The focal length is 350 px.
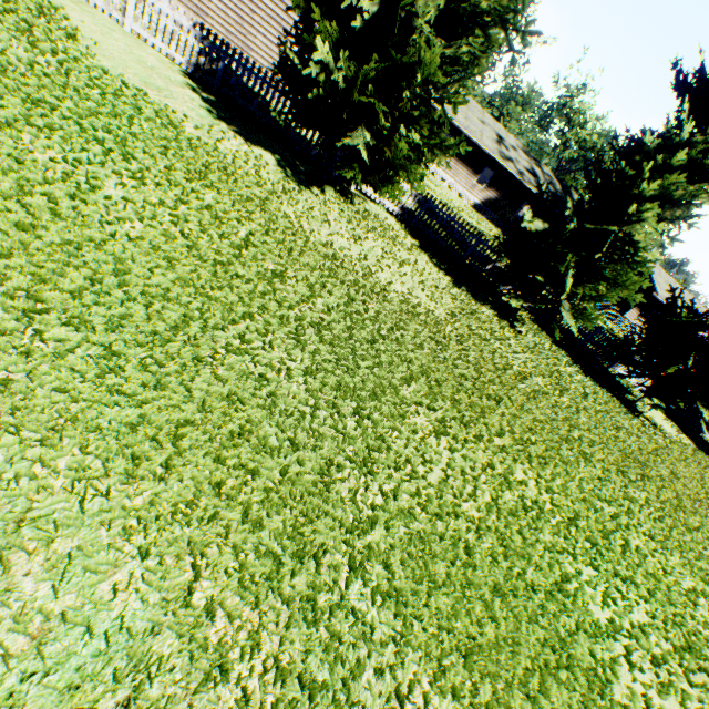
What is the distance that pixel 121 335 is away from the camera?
129 inches

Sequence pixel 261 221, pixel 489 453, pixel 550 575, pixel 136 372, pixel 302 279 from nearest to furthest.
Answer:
pixel 136 372 < pixel 550 575 < pixel 489 453 < pixel 302 279 < pixel 261 221

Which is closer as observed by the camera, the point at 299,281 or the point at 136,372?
the point at 136,372

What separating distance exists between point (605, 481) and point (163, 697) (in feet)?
27.9

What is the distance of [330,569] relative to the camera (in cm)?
292

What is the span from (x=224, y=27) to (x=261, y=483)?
65.3 ft

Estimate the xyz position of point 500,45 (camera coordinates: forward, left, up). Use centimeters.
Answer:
(776, -319, 676)

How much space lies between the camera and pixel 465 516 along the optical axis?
13.9ft

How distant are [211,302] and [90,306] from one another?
1243 mm

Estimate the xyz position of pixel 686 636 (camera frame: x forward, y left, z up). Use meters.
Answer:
(5.39, -5.05, -4.29)

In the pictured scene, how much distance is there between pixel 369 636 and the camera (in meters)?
2.74

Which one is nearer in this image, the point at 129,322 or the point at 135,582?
the point at 135,582

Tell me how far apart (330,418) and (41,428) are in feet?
8.45

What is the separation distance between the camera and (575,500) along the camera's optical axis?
616 centimetres

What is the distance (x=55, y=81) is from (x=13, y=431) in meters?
6.40

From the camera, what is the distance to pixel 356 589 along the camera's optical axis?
3.00 metres

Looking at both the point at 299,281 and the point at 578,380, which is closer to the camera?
the point at 299,281

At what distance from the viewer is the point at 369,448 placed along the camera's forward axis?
418cm

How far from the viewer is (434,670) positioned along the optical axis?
114 inches

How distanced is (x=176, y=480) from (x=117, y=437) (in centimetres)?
55

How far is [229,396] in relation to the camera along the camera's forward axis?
3518 millimetres

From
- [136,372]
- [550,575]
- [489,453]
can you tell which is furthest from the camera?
[489,453]

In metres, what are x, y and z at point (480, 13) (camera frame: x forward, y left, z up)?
(7.55, -2.68, 7.25)
